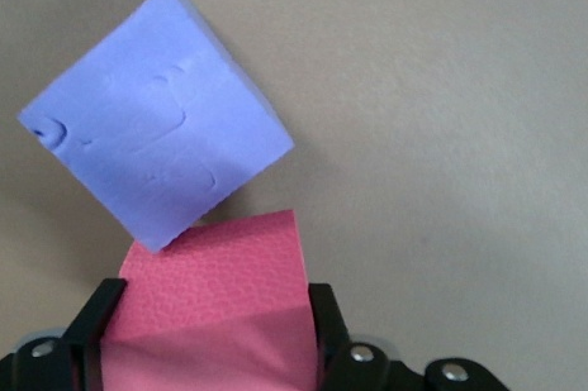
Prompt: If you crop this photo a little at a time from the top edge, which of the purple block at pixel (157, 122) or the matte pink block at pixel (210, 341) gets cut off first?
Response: The purple block.

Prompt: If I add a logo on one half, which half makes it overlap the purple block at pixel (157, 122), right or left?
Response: Left.

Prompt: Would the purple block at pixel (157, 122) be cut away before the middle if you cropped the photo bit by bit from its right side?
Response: No.

